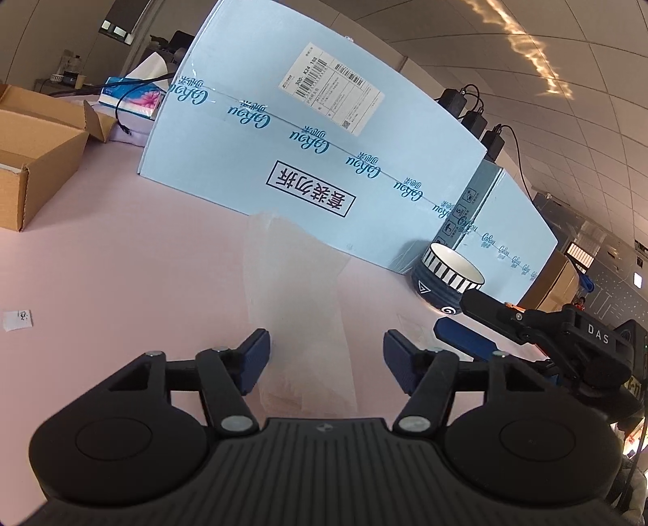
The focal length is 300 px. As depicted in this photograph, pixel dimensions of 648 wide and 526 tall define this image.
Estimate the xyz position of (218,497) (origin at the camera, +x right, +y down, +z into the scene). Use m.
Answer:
(-0.019, 0.041, 0.039)

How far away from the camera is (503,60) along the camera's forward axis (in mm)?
2227

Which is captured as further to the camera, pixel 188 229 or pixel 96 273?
pixel 188 229

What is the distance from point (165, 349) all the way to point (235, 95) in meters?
0.31

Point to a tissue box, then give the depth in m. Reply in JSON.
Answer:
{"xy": [130, 96], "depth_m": 0.421}

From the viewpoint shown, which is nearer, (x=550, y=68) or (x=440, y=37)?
(x=550, y=68)

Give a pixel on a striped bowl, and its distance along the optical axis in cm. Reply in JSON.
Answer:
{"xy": [449, 278], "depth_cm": 42.6}

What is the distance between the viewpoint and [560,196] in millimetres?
4617

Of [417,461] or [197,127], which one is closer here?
[417,461]

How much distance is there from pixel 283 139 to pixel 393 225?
0.22m

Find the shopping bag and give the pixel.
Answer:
[295,291]

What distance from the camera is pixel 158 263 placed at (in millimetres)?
218

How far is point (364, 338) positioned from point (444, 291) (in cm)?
21.0

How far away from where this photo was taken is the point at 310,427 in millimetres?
60

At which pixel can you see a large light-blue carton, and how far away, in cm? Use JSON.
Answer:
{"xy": [325, 162], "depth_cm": 40.1}

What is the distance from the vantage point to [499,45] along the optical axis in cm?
201.7

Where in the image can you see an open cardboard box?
(36, 162)

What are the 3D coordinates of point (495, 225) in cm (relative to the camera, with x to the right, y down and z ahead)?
(36.1, -7.9, 56.4)

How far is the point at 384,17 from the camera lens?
2.74 metres

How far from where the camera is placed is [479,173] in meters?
0.53

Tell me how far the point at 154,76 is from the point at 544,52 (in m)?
2.93

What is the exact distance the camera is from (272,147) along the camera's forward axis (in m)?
0.37

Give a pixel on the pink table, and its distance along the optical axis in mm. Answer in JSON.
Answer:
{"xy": [121, 259], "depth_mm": 194}
